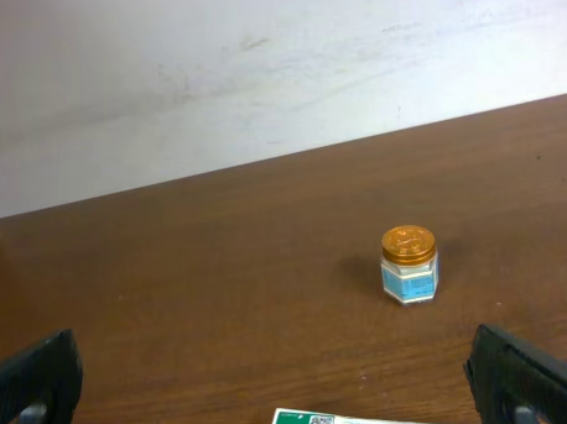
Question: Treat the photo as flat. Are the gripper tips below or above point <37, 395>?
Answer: Above.

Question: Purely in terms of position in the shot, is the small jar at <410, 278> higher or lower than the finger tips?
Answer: Higher.

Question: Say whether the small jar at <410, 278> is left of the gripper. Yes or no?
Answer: No.

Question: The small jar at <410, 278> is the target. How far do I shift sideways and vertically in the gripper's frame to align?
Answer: 0.099m right; 0.110m down.

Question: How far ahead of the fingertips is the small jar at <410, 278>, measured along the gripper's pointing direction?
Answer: 0.177m.

